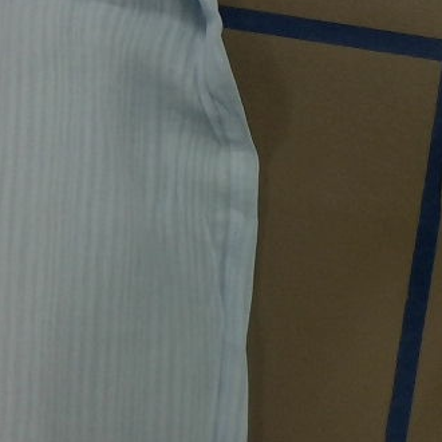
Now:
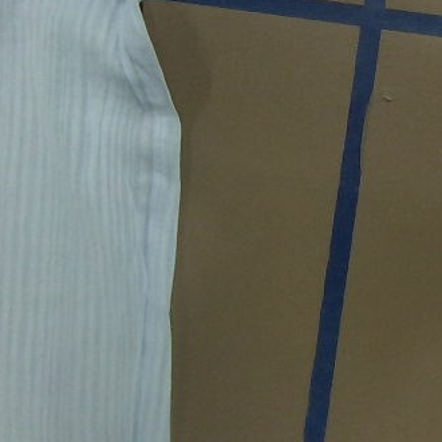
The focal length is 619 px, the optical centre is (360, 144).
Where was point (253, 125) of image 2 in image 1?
[332, 162]
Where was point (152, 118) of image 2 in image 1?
[228, 153]
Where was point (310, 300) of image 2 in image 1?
[388, 341]
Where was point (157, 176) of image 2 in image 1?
[234, 213]
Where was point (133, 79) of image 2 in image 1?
[212, 115]
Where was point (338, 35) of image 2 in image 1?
[420, 70]
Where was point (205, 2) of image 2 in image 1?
[284, 33]
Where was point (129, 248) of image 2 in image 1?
[206, 287]
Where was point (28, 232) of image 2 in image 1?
[101, 269]
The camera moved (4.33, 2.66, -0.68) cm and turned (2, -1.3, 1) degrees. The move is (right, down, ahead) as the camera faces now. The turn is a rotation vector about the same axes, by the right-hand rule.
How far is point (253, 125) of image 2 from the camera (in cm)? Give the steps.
In image 1: (332, 162)
Lens distortion: small
Corrected for the turn = (332, 162) rotated by (-2, 1.3, -1) degrees = (347, 184)
Shift in x = 347 - 253 = 94 px
Pixels from centre = 347 - 360 = -13 px
Depth = (focal length * move right - pixels from centre * move ahead) / shift = (619 * 4.33 - (-13) * (-0.68)) / 94 = (2680.27 - 8.84) / 94 = 2671.43 / 94 = 28.4 cm
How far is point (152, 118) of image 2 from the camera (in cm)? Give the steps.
In image 1: (228, 153)
Lens distortion: small
Corrected for the turn = (228, 153) rotated by (-2, 1.3, -1) degrees = (243, 177)
Shift in x = 243 - 152 = 91 px
Pixels from centre = 243 - 360 = -117 px
Depth = (focal length * move right - pixels from centre * move ahead) / shift = (619 * 4.33 - (-117) * (-0.68)) / 91 = (2680.27 - 79.56) / 91 = 2600.71 / 91 = 28.6 cm
